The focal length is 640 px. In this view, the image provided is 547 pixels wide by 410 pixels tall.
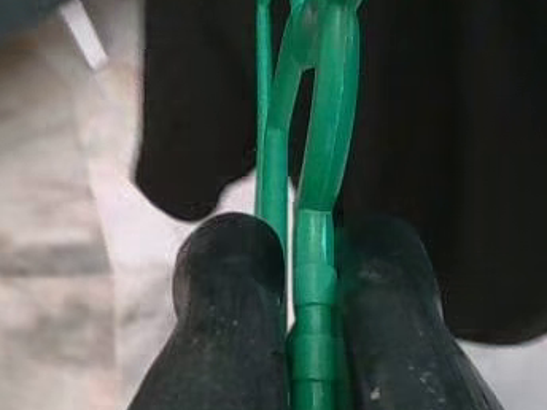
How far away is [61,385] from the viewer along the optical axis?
873mm

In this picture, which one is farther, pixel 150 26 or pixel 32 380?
pixel 32 380

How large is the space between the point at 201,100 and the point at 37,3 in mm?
767

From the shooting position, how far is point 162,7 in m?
0.307

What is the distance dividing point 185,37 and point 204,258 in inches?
9.88

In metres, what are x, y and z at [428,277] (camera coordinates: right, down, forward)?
(0.020, 0.009, 0.082)

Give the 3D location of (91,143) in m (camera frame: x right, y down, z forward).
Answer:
(-0.313, -0.105, 1.099)

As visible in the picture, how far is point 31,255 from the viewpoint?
3.269 ft

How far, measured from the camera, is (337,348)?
7.6 cm

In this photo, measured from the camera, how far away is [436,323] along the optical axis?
0.071 metres

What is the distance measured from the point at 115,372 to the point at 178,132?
58.7 centimetres

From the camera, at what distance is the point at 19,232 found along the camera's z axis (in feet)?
3.357

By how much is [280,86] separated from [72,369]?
2.764 feet

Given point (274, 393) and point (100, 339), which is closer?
point (274, 393)

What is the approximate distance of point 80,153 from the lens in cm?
109.1

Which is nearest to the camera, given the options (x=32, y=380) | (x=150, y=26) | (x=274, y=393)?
(x=274, y=393)

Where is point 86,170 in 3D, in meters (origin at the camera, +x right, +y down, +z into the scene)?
(-0.312, -0.057, 1.069)

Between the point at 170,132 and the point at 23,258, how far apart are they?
0.715 metres

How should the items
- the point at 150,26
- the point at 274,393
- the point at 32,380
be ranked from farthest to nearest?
1. the point at 32,380
2. the point at 150,26
3. the point at 274,393

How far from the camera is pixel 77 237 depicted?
0.999m

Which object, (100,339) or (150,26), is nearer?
(150,26)

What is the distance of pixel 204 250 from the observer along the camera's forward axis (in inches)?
3.38

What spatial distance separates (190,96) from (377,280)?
286 mm
